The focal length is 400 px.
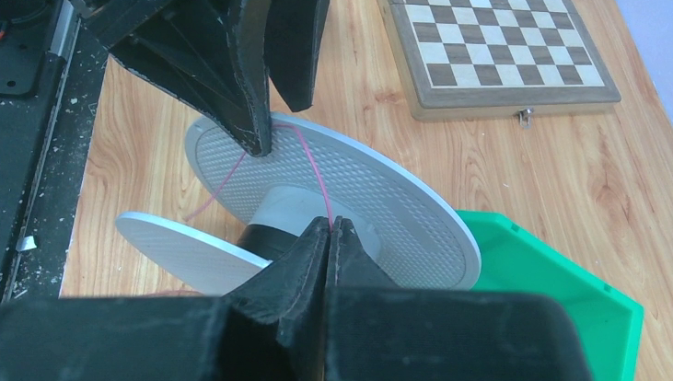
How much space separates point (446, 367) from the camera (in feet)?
0.096

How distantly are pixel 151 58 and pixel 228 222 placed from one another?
203 millimetres

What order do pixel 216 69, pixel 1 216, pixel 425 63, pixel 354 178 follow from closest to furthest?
pixel 216 69
pixel 354 178
pixel 1 216
pixel 425 63

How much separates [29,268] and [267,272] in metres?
0.314

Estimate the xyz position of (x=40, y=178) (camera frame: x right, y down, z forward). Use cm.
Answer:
(-25.1, -1.0, 33.6)

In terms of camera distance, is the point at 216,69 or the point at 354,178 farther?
the point at 354,178

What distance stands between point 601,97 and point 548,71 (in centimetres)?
7.7

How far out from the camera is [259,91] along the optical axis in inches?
6.01

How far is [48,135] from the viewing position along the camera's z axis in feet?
1.137

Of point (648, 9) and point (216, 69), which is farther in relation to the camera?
point (648, 9)

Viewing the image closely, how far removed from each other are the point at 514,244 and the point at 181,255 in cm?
25.6

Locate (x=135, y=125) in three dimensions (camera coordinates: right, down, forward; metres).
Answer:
(-0.181, -0.059, 0.358)

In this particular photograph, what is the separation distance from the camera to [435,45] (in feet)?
1.472

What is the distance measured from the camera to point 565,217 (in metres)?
0.430

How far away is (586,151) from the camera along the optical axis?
476mm

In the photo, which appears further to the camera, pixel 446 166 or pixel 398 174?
pixel 446 166

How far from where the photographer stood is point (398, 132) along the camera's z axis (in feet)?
1.382

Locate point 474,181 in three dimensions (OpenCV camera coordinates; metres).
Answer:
(0.148, -0.010, 0.420)

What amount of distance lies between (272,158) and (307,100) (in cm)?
3.5

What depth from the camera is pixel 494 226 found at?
12.45 inches

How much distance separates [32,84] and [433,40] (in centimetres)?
39.9

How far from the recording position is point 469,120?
0.451 m

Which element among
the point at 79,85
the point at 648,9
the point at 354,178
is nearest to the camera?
the point at 354,178
